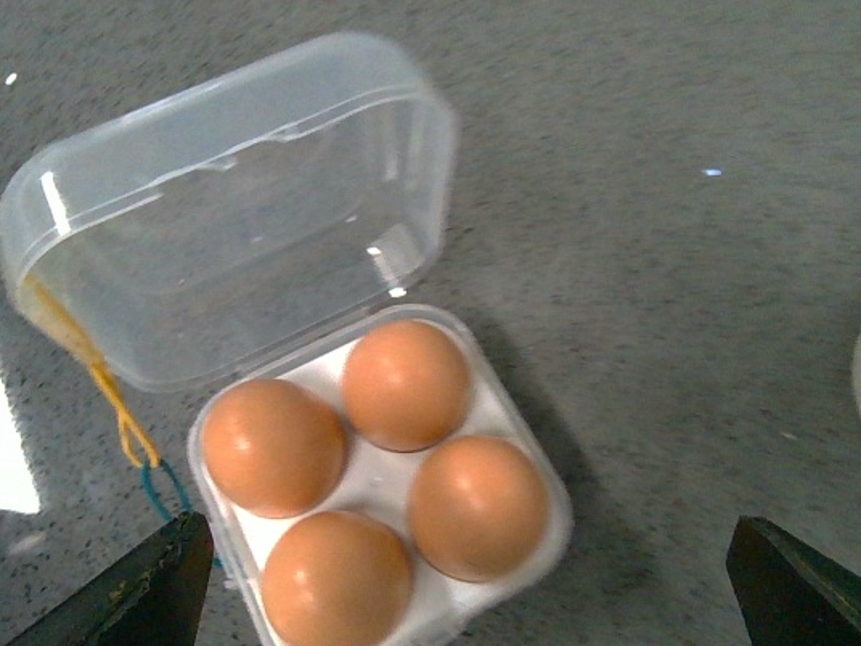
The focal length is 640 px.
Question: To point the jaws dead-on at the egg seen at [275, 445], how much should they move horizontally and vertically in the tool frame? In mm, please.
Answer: left by 45 mm, then down by 34 mm

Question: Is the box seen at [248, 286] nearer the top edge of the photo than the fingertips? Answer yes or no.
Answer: yes

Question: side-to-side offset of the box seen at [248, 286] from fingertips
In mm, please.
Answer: left by 60 mm

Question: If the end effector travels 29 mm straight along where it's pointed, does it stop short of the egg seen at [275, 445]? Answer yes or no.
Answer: yes

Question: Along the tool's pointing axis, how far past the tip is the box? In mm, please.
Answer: approximately 121 mm

